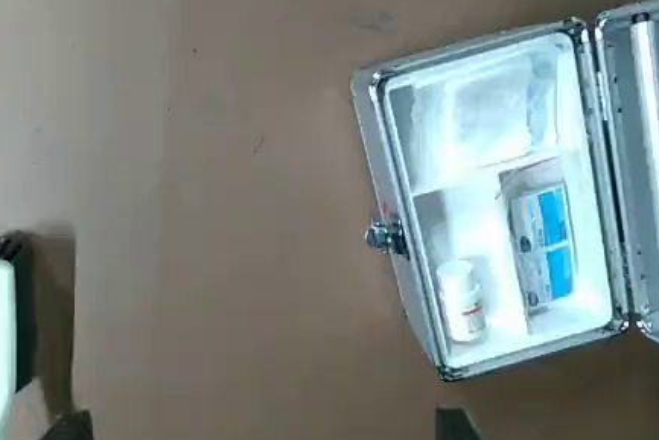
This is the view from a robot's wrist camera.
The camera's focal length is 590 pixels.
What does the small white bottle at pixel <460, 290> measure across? 1.2 inches
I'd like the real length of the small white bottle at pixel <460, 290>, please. 2.6 inches
